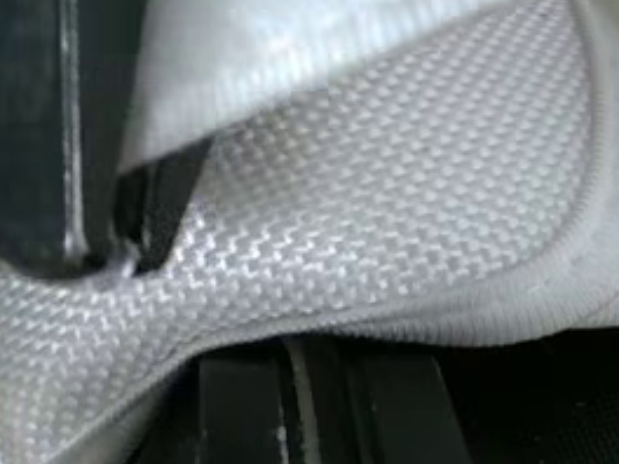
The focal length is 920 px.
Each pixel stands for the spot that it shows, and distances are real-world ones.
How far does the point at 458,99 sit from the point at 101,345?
36 mm

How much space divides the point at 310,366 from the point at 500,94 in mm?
29

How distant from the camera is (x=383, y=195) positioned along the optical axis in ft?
0.246

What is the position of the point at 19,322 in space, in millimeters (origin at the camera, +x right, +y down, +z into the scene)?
(-23, 7, 70)

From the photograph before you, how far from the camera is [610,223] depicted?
85 millimetres

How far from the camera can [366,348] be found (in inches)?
2.99

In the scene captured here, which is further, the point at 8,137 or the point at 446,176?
the point at 446,176

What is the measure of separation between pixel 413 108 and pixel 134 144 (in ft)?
0.105

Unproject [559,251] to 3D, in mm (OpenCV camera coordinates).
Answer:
(21, 2, 81)

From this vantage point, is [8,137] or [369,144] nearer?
[8,137]

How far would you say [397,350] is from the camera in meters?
0.077

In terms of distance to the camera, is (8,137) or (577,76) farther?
(577,76)

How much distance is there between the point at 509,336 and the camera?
0.258 ft

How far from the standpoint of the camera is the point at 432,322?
0.077 meters

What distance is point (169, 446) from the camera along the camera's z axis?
2.68 inches

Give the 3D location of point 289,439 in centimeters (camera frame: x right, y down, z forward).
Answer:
(-0.2, 1.5, 6.6)

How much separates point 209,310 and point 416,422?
0.017 meters

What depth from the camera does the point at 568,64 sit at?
0.086 meters

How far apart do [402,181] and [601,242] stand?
0.068 ft

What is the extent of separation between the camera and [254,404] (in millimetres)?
68
